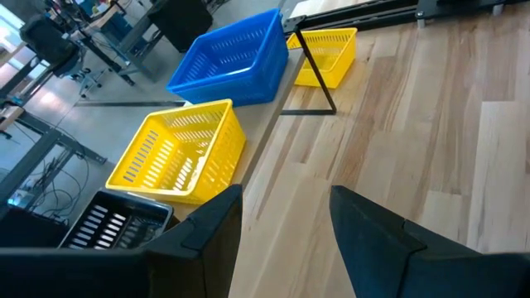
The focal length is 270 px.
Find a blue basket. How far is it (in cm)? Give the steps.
Location: (240, 53)
Edges: (173, 74), (288, 52)
Apparent size = sqrt((288 - 173)^2 + (74 - 52)^2) = 117 px
Real size ≈ 16.9 cm
Depth = focal length * real size / apparent size = 270 * 16.9 / 117 = 39.0 cm
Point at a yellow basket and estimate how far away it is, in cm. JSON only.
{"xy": [175, 168], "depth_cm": 38.7}
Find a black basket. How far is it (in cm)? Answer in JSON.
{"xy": [124, 219], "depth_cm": 34.9}
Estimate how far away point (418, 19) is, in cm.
49.3
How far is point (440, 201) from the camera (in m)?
0.326
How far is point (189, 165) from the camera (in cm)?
38.9
